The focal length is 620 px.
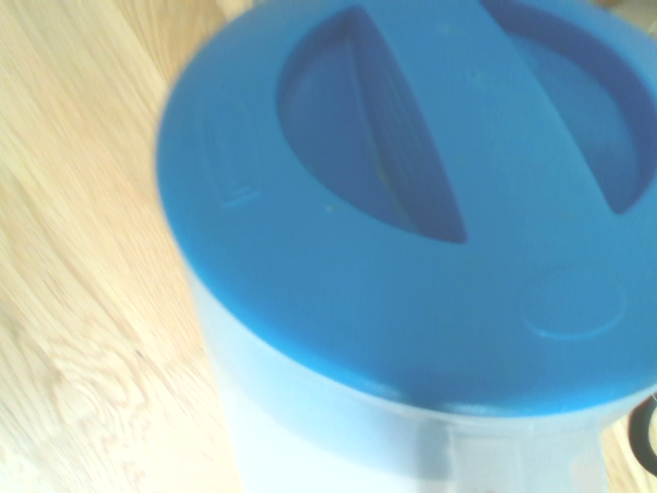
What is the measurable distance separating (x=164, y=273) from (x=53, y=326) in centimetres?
7.4

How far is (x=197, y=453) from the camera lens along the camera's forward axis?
44.3 centimetres

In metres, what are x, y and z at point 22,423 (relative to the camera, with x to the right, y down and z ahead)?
(-0.198, 0.118, 0.404)

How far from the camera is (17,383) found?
397 millimetres

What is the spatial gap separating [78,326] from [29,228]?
68 mm

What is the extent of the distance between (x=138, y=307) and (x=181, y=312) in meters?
0.03

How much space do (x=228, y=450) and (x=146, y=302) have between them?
12.6 cm

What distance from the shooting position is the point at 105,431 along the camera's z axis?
1.376 feet

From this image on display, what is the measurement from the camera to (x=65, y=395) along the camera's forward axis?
0.41 metres

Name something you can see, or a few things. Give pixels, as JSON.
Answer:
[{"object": "blue lid", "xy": [411, 204]}]

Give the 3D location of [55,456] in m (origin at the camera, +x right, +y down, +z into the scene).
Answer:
(-0.181, 0.143, 0.415)

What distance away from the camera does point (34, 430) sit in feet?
1.34

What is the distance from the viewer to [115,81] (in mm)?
372

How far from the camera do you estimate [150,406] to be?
0.42 m

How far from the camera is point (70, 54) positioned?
0.36 m
